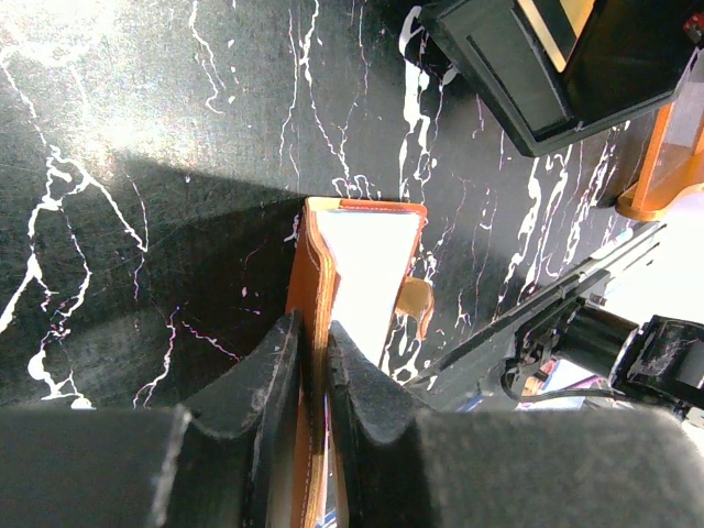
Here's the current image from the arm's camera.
Of the spot at column 415, row 167 and the spot at column 176, row 116, the more distant from the viewpoint is the spot at column 415, row 167.
The distance between the lens and the spot at column 20, row 187 is 4.6 in.
The estimated depth of the spot at column 2, row 85 from the camera is 4.2 in.
The distance from the camera to the spot at column 315, row 149 is 7.3 in.
The camera is separated from the spot at column 702, row 171 by 20.9 in.
